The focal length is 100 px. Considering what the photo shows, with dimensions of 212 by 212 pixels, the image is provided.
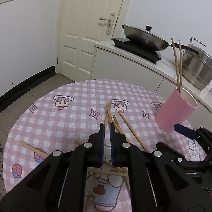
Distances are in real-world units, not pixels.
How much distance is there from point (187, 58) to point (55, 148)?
2.468ft

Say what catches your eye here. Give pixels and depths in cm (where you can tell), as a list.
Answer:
- wok [144, 37]: 42.4 cm
- checked tablecloth [49, 122]: 19.0 cm
- steel pot [199, 65]

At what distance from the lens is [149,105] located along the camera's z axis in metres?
0.303

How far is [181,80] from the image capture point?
0.677 ft

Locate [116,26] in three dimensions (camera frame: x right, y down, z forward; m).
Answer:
(0.093, -0.738, 0.727)

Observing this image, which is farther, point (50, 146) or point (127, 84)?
point (127, 84)

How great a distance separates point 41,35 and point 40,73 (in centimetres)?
58.4

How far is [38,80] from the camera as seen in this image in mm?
1252

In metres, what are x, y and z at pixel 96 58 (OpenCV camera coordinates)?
(-0.053, -0.261, 0.515)

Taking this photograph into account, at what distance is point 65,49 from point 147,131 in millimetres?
1418

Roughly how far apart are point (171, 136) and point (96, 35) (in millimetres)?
1085

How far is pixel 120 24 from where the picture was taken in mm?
696

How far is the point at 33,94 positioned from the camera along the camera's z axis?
3.529 feet

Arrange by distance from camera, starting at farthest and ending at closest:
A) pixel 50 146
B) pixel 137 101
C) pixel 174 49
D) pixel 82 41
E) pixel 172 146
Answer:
1. pixel 82 41
2. pixel 137 101
3. pixel 172 146
4. pixel 174 49
5. pixel 50 146

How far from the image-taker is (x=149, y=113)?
27.8 centimetres

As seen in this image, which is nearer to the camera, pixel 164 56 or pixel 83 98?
pixel 83 98

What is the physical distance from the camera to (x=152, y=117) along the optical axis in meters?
0.266

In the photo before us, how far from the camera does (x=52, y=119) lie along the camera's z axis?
0.644 feet
